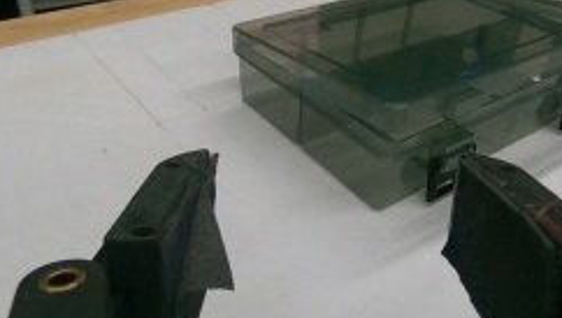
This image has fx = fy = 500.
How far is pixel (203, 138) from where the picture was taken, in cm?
Pixel (203, 138) is at a depth of 28.2 centimetres.
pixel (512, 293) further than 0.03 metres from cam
Yes.
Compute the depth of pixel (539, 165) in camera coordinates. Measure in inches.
The distance between the lens and pixel (539, 165) is 10.8 inches.
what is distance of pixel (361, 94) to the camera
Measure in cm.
The estimated depth of pixel (361, 94) from the camera is 21.7 centimetres.
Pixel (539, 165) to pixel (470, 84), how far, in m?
Pixel (539, 165) and pixel (470, 84) sit about 0.082 metres from each other.
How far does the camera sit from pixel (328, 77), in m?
Along the camera's viewing axis, pixel (328, 77) is 0.232 metres out.
